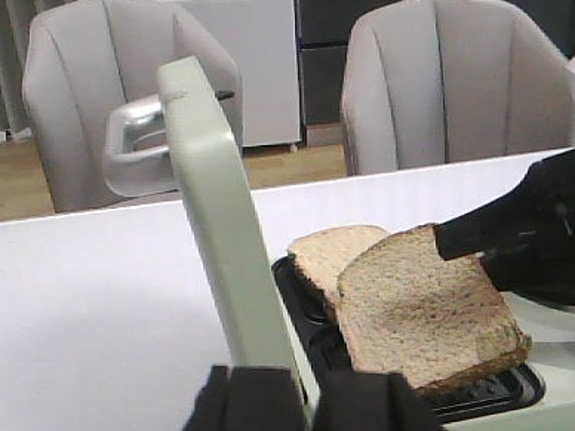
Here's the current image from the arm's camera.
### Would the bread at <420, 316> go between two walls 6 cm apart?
No

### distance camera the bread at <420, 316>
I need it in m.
About 0.465 m

